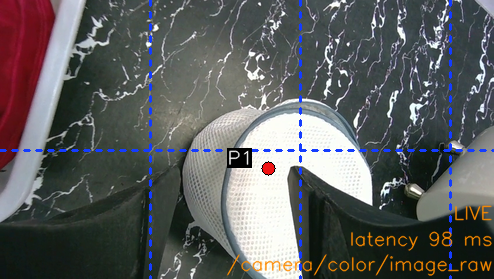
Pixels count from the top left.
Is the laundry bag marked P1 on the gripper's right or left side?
right
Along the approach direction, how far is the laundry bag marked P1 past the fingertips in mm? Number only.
39
